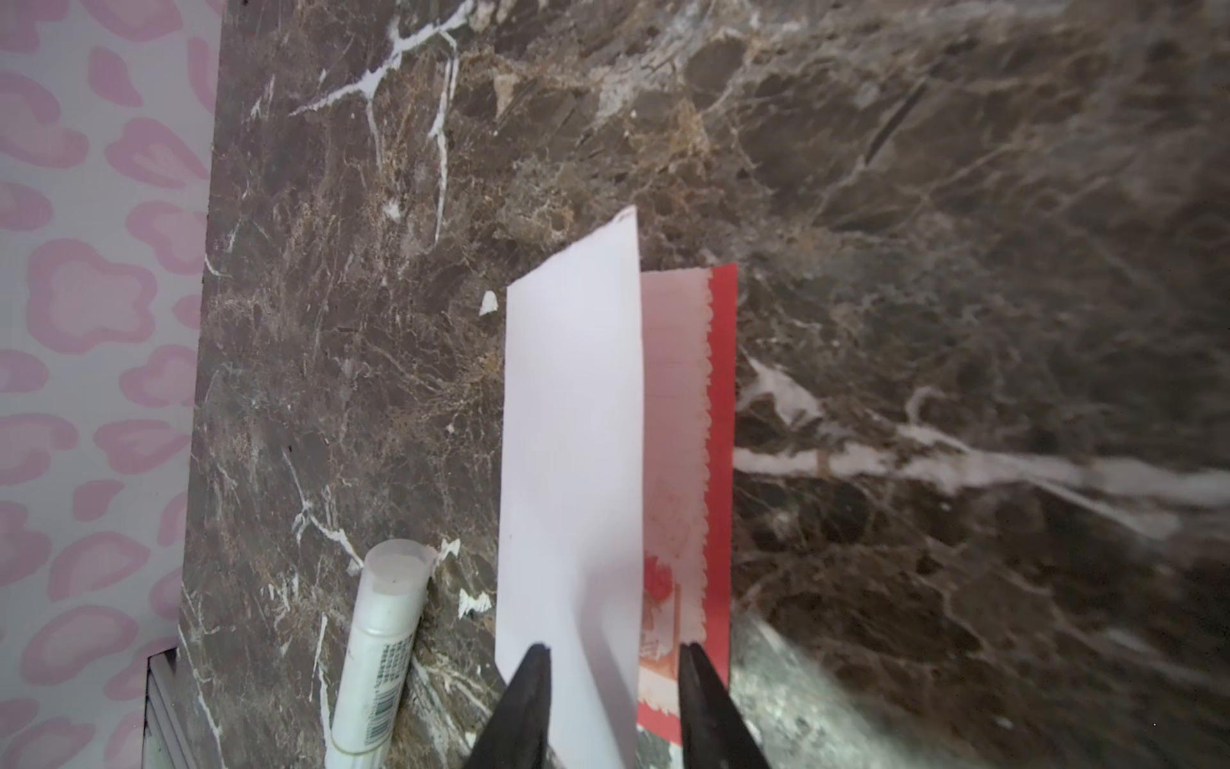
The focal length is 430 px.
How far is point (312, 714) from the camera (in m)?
0.248
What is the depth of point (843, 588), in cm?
9.9
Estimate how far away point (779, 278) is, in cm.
10.7
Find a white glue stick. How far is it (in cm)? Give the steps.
Pixel: (399, 562)
Opposite edges: (347, 649), (408, 664)
Span in the image = sqrt((408 - 347)^2 + (664 - 649)^2) = 63 px
Actual span ≈ 2.5 cm
Depth = focal length * actual span / span in the image = 430 * 2.5 / 63 = 17.1 cm
